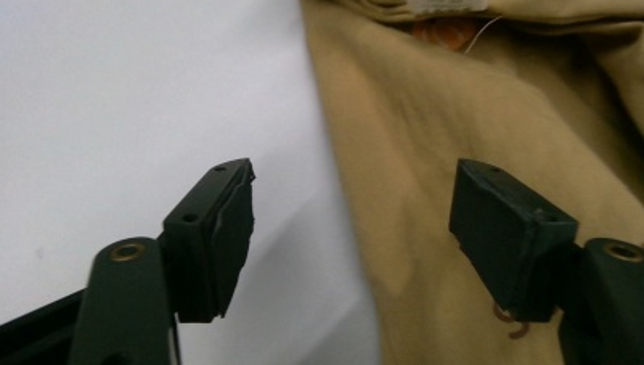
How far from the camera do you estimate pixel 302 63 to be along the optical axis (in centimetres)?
15.3

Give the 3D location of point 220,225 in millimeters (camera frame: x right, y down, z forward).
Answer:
(-21, 9, 73)

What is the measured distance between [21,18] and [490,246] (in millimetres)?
224

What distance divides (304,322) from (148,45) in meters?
0.140

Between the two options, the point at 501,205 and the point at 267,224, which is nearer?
the point at 501,205

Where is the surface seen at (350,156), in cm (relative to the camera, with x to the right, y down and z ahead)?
(1.0, -0.9, 11.5)

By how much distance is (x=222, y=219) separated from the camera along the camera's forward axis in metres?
0.075

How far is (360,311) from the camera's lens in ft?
0.358

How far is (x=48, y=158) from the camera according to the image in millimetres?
136

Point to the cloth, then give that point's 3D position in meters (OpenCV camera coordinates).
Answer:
[471, 106], at (0.049, -0.025, 0.114)

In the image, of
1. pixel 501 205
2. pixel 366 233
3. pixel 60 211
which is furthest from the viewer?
pixel 60 211

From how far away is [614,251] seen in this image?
0.061 meters

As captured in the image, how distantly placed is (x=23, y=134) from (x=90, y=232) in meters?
0.056

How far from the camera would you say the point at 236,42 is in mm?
160

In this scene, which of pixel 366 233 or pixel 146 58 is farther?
pixel 146 58

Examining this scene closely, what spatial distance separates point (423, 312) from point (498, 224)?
33mm

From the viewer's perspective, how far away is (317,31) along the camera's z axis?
156 mm

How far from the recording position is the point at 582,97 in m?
0.129
